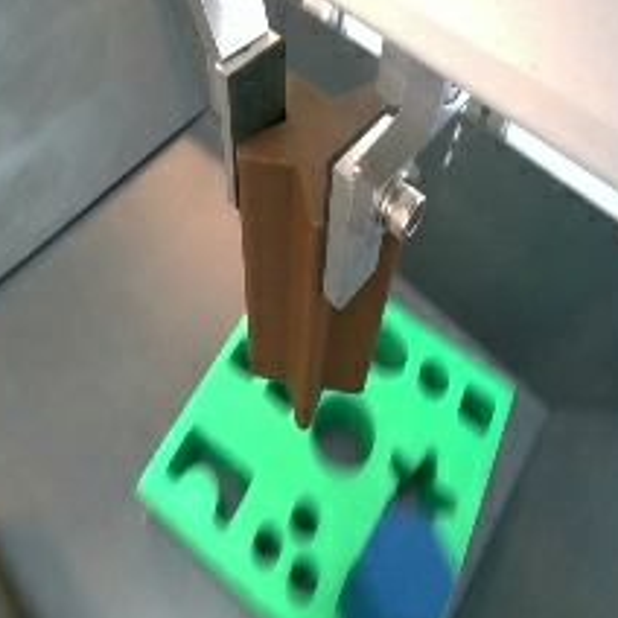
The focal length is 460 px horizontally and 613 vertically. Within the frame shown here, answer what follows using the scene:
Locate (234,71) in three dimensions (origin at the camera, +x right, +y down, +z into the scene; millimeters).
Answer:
(-21, -50, 126)

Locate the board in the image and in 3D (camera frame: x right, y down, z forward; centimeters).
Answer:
(217, 462), at (-8.1, 10.1, 39.3)

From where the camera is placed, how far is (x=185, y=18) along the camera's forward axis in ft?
1.89

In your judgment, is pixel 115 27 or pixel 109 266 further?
pixel 115 27

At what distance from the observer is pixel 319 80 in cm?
49.6

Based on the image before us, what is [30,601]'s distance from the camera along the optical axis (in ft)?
1.14

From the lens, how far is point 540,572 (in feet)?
1.16

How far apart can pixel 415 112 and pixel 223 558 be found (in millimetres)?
297

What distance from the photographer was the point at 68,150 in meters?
0.51

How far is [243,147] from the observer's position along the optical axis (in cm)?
13.7

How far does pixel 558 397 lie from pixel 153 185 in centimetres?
47.8

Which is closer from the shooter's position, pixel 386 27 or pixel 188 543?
pixel 386 27

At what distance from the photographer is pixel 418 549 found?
0.24 meters

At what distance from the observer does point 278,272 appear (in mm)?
159

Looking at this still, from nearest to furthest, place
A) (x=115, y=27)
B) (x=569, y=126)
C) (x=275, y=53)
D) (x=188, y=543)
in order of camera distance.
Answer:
(x=569, y=126) → (x=275, y=53) → (x=188, y=543) → (x=115, y=27)

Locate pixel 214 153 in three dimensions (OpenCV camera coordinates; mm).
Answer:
(-123, -151, 582)

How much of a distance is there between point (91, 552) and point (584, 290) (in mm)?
442

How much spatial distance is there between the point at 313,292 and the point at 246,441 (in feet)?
0.80
